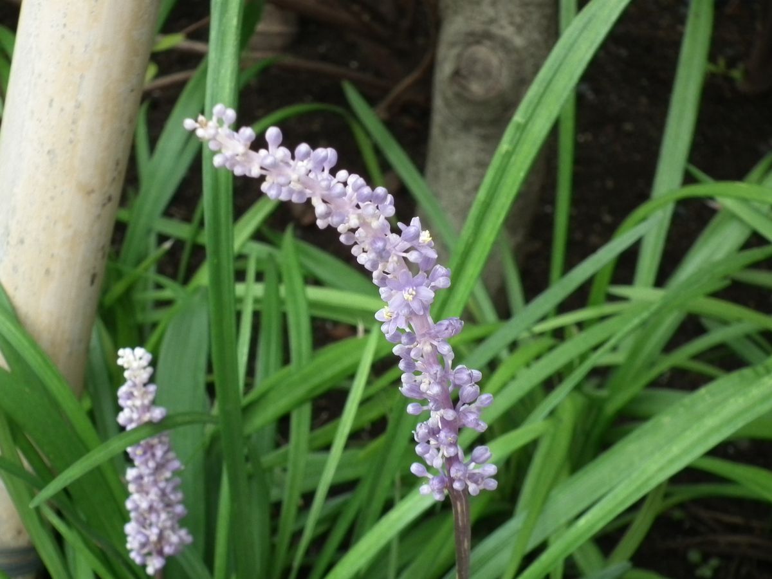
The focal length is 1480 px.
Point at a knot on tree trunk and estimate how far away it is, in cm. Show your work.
Position in the image: (481, 77)
Edge pixels: (468, 119), (494, 34)
Size in the image = √((494 - 468)² + (119 - 34)²) = 89 px
Actual size ≈ 4.3 cm
Distance = focal length · actual size / size in the image = 1480 · 4.3 / 89 = 71.5 cm
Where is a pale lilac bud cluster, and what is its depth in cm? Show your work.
Position in the image: (394, 284)
Edge pixels: (221, 105), (493, 487)
Size in the image = √((493 - 221)² + (487 - 105)²) = 469 px
Actual size ≈ 12.3 cm
Distance = focal length · actual size / size in the image = 1480 · 12.3 / 469 = 38.8 cm
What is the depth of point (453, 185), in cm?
77.0
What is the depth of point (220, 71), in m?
0.49
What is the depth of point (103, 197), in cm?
52.7
